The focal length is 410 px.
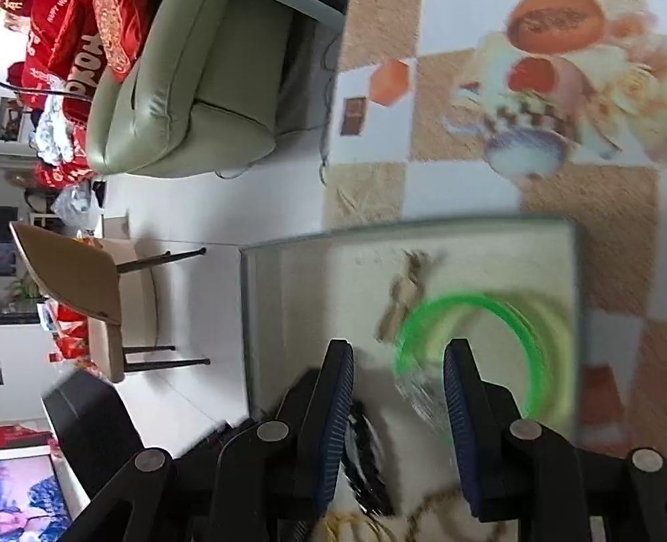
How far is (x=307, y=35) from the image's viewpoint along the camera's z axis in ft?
3.72

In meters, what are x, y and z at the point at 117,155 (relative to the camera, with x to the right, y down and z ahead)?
(-0.675, -0.337, 1.112)

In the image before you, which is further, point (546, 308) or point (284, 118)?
point (284, 118)

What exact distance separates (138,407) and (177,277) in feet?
4.12

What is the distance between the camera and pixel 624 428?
13.7cm

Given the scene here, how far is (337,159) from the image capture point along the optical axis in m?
0.26

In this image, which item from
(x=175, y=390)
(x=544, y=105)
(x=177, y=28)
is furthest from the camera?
(x=175, y=390)

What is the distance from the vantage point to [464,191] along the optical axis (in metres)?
0.20

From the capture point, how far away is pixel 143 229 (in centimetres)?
219.0

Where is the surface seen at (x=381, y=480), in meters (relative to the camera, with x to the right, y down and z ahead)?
(0.025, 0.127, 0.227)

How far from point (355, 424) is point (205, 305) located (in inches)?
57.89

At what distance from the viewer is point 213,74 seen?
2.579 feet

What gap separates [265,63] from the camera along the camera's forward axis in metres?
0.91

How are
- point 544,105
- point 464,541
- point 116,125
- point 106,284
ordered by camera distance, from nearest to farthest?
point 544,105, point 464,541, point 116,125, point 106,284

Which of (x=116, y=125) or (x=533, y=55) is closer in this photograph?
(x=533, y=55)

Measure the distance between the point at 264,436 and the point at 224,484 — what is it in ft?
0.05

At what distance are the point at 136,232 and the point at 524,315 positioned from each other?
2492mm

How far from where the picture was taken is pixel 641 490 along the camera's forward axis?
0.169 feet

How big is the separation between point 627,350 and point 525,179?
90 mm

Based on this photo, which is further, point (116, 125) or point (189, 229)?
point (189, 229)

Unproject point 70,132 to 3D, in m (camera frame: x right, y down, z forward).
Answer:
(-1.636, -0.795, 2.045)

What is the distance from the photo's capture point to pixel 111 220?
2.44 metres

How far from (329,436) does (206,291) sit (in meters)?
1.59
